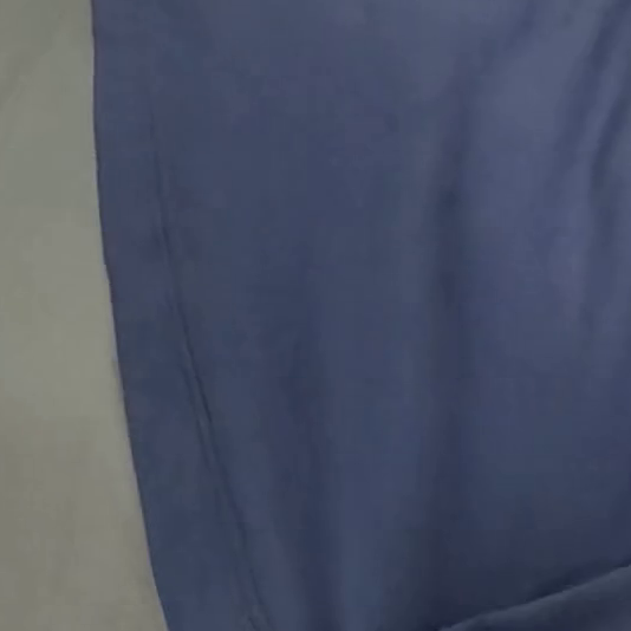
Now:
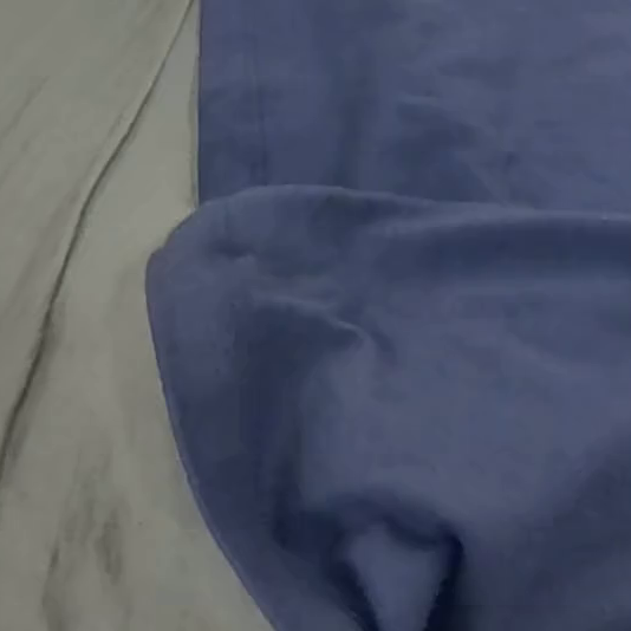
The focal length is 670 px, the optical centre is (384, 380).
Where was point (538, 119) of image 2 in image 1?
out of view
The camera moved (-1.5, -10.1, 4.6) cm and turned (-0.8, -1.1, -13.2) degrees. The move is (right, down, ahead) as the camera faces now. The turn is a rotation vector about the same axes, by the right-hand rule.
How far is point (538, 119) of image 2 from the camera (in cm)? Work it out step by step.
In image 1: out of view, so can't triangulate
Estimated depth ≈ 19.7 cm
